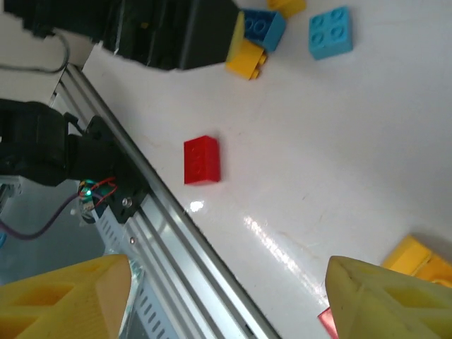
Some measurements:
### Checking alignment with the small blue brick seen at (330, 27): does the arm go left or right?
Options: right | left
right

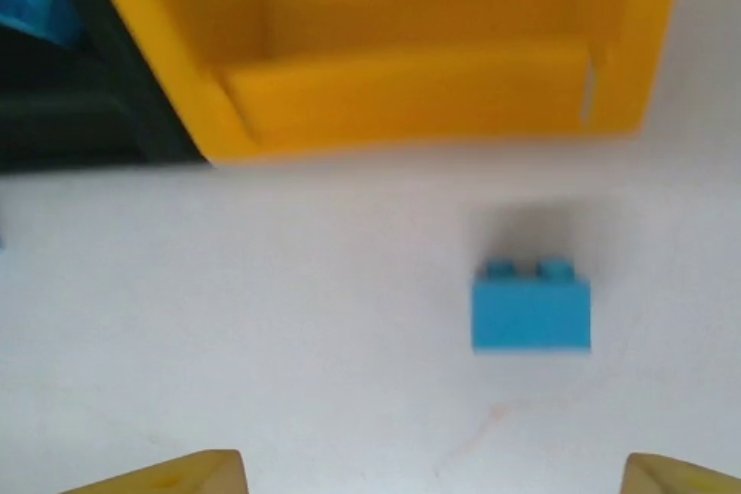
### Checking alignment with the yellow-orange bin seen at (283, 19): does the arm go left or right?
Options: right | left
left

